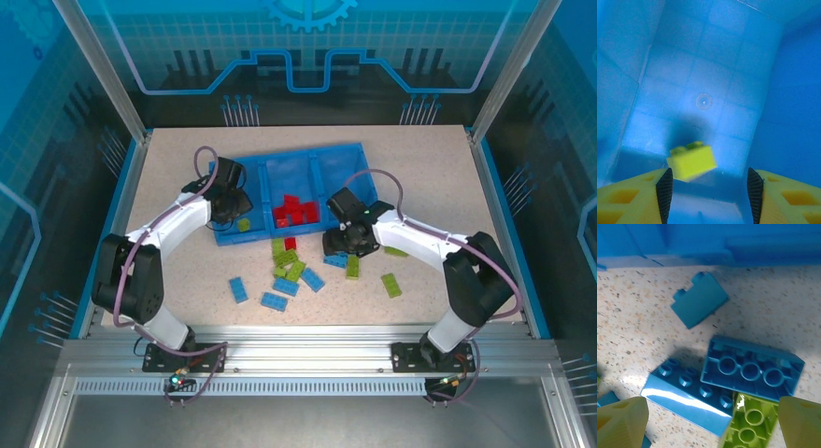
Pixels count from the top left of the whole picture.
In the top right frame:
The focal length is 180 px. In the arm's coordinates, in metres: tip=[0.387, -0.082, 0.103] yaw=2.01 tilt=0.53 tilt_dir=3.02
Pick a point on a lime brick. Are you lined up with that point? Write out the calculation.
Lime brick: pixel (692, 160)
Where the gripper would land: (690, 153)
Offset right in the picture ≈ 0.002 m
Offset up in the picture ≈ -0.005 m
Picture right, in the arm's axes = (cos(yaw), sin(yaw)) = (cos(2.01), sin(2.01)) = (-0.425, 0.905)
Picture up, in the arm's axes = (-sin(yaw), cos(yaw)) = (-0.905, -0.425)
Move = offset right × picture right + offset up × picture up = 0.002 × (-0.425, 0.905) + (-0.005) × (-0.905, -0.425) = (0.004, 0.004) m
Goal = tip + move = (0.387, -0.082) + (0.004, 0.004) = (0.391, -0.078) m
Length of the move = √(0.004² + 0.004²) = 0.006 m
Lined up (within 0.02 m)? 0.006 < 0.02, so yes
